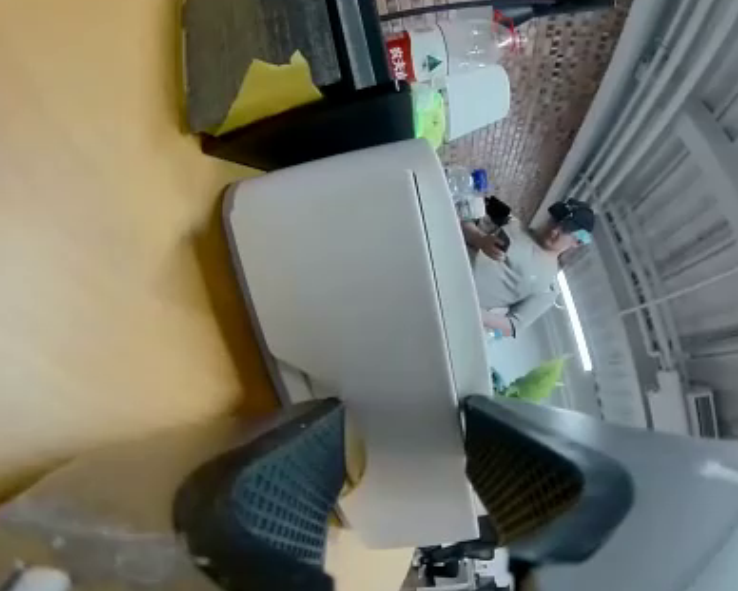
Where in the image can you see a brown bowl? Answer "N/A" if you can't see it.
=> N/A
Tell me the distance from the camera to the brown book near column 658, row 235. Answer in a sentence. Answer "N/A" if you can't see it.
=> N/A
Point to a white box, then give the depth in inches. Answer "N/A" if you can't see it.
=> column 349, row 272, 4.0 inches
